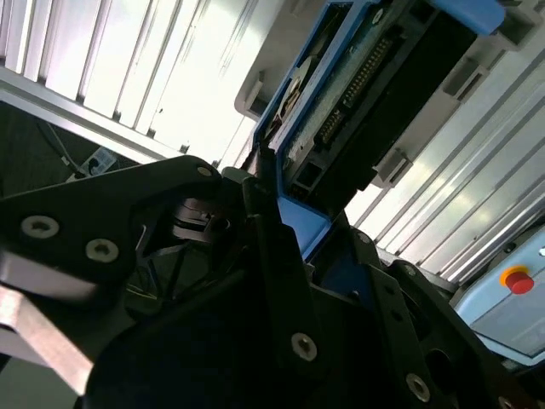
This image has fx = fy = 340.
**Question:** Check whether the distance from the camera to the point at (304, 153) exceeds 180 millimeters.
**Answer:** no

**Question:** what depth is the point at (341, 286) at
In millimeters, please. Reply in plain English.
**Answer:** The point at (341, 286) appears at a camera distance of 112 millimeters.

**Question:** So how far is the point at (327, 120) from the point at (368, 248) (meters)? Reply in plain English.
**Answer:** Straight-line distance, the point at (327, 120) to the point at (368, 248): 0.048 meters.

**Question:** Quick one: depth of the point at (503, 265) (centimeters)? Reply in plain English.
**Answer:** The distance between the lens and the point at (503, 265) is 43.6 centimeters.

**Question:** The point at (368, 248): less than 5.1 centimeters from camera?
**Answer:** no

